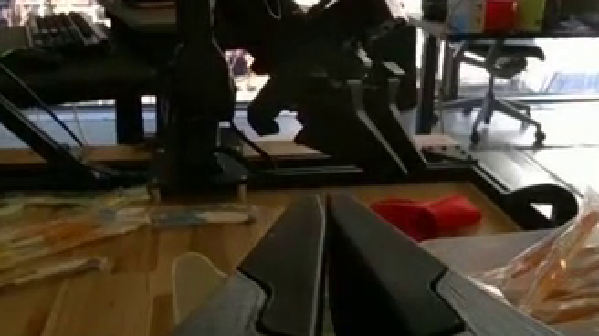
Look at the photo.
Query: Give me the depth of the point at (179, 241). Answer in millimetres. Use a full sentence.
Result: From where the picture was taken, the point at (179, 241) is about 633mm away.
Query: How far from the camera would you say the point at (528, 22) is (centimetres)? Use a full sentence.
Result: The point at (528, 22) is at a depth of 235.2cm.
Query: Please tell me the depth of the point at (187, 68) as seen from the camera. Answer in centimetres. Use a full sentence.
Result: Seen from the camera, the point at (187, 68) lies at a depth of 68.0cm.
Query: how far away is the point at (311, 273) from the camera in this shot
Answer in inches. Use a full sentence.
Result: The point at (311, 273) sits 2.9in from the camera.
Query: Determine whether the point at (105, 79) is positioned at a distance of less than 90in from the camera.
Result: Yes.
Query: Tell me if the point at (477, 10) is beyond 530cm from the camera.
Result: No.
